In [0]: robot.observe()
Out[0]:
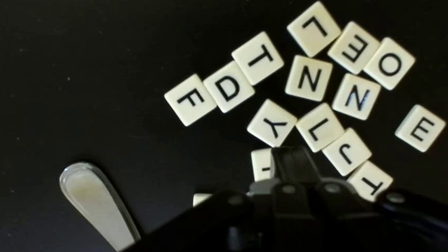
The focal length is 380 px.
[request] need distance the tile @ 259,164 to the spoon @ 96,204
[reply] Around 8.6 centimeters.
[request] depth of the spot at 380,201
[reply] Close to 12.1 centimeters.
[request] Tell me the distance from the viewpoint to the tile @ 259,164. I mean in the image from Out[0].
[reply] That's 19.5 centimeters.
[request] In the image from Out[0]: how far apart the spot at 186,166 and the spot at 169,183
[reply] approx 1.3 centimeters
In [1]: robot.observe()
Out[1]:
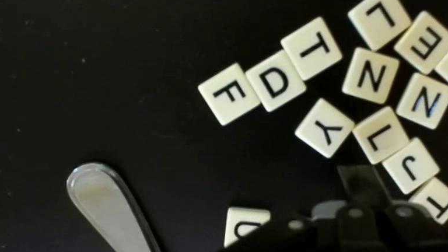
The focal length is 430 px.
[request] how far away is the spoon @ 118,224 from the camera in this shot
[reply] Close to 19.1 centimeters.
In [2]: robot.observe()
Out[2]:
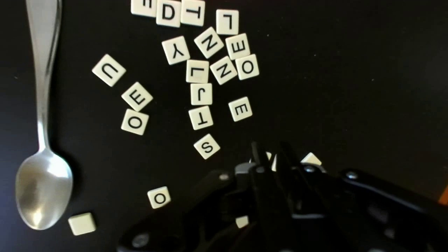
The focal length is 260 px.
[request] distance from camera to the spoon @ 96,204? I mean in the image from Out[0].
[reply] Estimated at 19.6 centimeters.
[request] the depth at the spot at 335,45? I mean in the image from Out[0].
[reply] 18.2 centimeters from the camera.
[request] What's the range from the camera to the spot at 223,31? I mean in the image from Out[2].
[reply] It's about 21.7 centimeters away.
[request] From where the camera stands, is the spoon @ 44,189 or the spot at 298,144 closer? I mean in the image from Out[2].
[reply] The spoon @ 44,189 is in front.
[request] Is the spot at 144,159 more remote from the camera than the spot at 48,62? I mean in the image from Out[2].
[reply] yes
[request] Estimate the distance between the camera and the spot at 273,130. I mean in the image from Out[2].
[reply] Roughly 25.3 centimeters.
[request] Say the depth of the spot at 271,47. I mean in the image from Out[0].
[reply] I'd estimate 18.0 centimeters.
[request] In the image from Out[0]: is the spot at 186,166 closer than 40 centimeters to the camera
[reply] yes
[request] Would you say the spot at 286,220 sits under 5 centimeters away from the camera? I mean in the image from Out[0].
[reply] no
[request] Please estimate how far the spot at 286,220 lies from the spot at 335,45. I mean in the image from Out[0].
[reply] They're about 10.8 centimeters apart.
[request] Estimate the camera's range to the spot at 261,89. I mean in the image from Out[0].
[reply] Somewhere near 18.6 centimeters.
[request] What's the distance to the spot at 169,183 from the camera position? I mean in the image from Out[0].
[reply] The depth is 19.6 centimeters.
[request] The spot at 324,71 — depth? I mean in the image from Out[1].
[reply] I'd say 17.0 centimeters.
